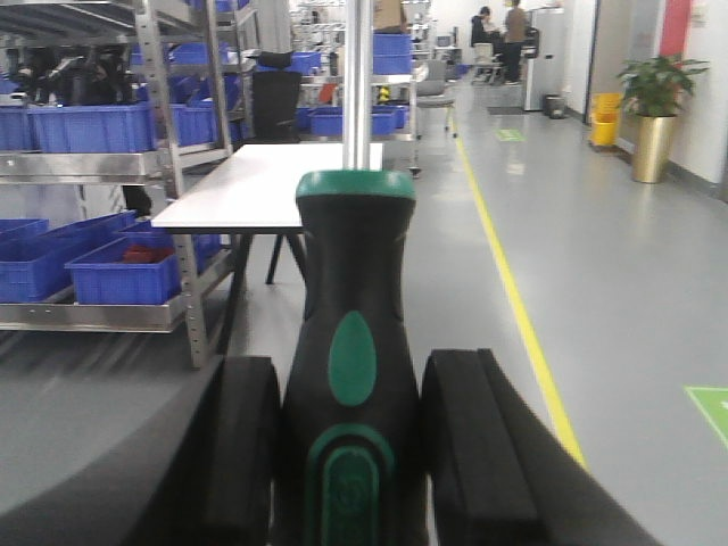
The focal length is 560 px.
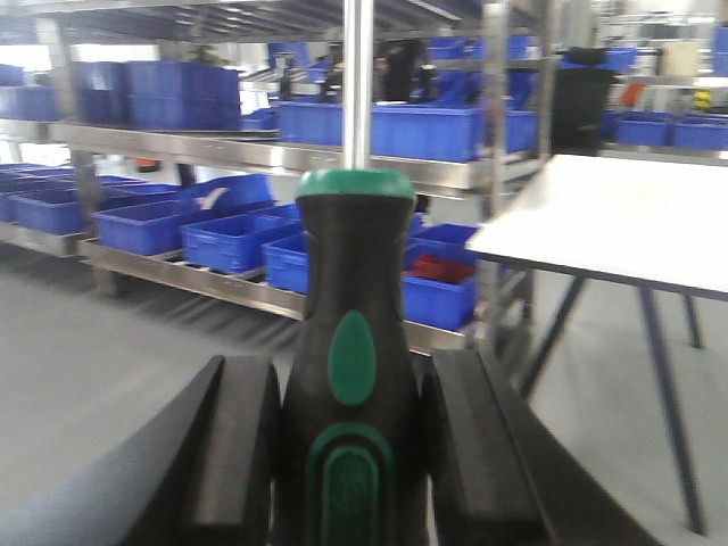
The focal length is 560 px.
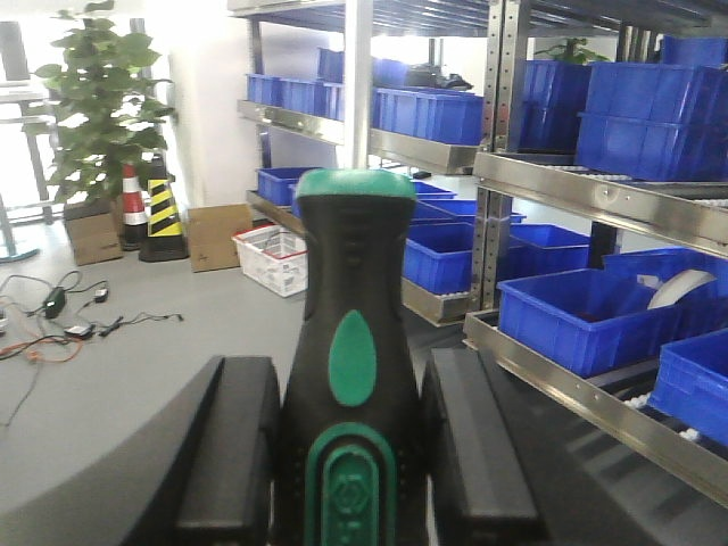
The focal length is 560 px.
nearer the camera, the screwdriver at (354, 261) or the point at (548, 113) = the screwdriver at (354, 261)
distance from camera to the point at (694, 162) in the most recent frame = 1.56 meters
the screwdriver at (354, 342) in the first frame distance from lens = 0.10 meters
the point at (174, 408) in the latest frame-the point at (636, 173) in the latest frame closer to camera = the point at (174, 408) in the latest frame
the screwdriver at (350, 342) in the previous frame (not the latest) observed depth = 0.10 meters
